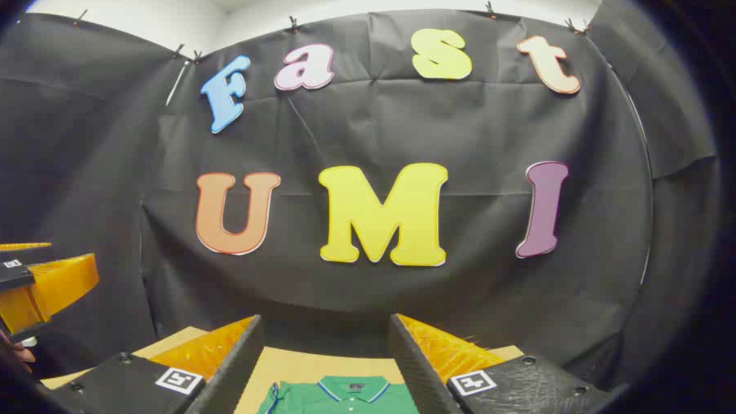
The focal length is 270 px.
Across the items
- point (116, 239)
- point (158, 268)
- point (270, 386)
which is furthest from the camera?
point (158, 268)

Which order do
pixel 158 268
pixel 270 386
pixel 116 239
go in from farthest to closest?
pixel 158 268
pixel 116 239
pixel 270 386

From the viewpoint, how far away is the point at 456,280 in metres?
0.673

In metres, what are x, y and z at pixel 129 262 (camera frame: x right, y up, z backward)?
(-0.843, -0.239, -0.616)

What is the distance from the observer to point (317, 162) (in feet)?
2.419

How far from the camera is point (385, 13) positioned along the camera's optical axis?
0.689 metres

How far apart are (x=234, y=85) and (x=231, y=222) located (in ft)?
1.924

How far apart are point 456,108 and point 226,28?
139.0cm

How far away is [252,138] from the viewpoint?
77.1cm

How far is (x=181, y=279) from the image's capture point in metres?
0.736

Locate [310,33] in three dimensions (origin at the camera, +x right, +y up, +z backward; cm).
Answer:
(-18.1, 73.1, -74.2)

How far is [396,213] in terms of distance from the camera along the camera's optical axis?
0.695 meters

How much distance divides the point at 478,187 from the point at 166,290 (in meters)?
1.146

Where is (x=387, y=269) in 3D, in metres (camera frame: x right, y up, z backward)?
(0.056, -0.196, -0.698)

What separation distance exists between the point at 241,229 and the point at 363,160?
0.445m

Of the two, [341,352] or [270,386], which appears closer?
[270,386]

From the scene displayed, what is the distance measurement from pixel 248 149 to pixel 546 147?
36.90 inches

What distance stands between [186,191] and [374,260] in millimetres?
701

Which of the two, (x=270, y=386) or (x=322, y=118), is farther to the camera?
(x=322, y=118)

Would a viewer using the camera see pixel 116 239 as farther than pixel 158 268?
No

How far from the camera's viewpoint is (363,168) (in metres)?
0.716

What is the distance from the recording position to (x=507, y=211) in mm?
641

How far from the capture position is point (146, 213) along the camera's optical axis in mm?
714
